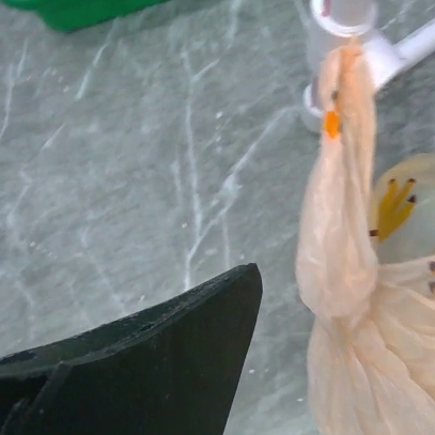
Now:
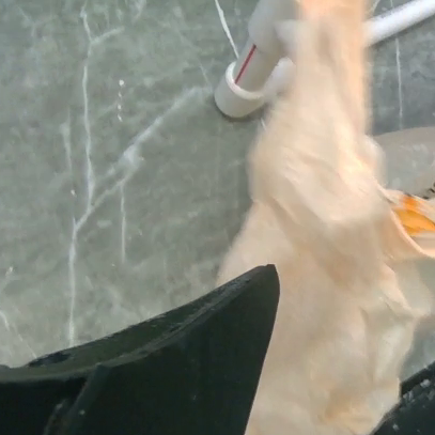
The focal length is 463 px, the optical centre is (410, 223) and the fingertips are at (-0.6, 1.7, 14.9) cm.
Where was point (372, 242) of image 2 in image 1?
[393, 325]
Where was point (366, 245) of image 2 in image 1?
[386, 330]
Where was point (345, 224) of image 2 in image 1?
[345, 319]
